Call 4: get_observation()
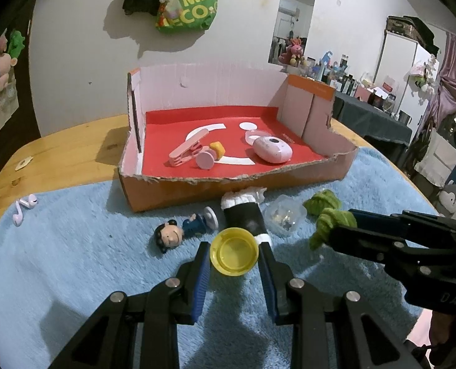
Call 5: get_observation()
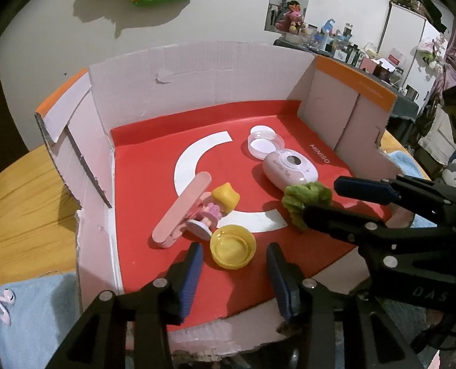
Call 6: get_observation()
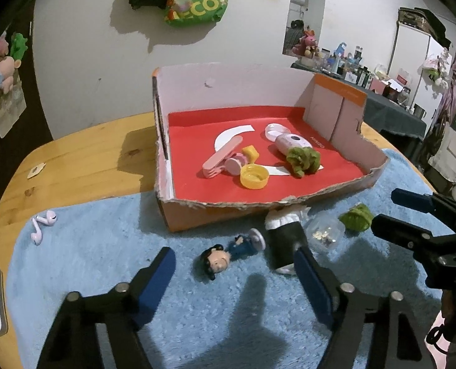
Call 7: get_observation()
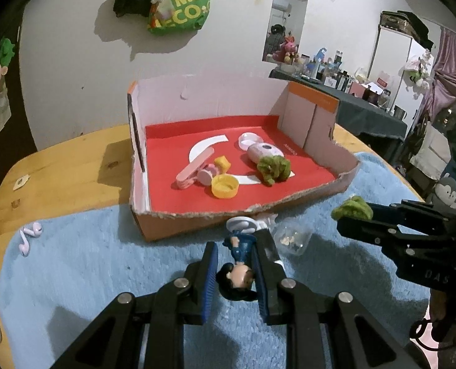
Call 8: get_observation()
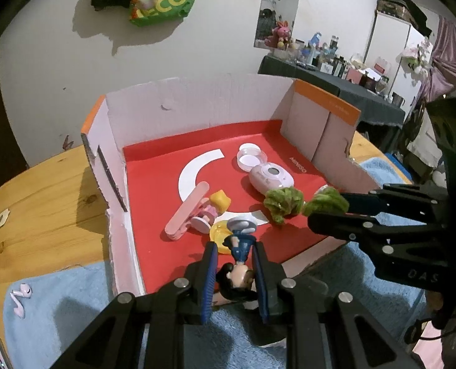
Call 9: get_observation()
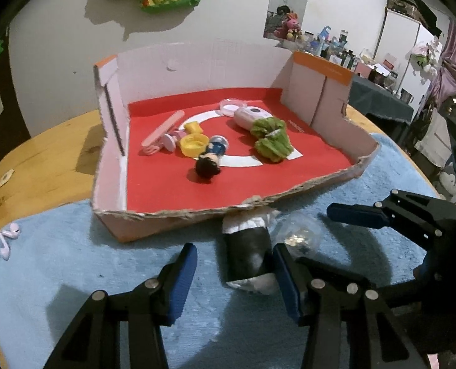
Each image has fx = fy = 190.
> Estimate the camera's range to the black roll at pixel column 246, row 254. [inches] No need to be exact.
5 inches
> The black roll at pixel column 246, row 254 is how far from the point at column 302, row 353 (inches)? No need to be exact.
3 inches
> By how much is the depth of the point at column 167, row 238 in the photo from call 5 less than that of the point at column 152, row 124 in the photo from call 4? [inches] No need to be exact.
7 inches
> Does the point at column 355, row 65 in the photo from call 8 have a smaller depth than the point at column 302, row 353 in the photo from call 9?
no
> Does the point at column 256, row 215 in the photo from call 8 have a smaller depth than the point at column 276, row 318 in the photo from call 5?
no
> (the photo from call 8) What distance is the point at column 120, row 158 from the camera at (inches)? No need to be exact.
9 inches
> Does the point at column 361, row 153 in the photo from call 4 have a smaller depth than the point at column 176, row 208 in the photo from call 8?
no
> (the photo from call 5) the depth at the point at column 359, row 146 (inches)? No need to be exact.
7 inches
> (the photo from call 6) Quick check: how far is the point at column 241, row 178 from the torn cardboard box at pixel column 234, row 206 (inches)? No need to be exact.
3 inches
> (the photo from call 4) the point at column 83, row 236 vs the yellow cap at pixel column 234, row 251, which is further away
the point at column 83, row 236
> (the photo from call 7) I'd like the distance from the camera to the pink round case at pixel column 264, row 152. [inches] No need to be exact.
10 inches
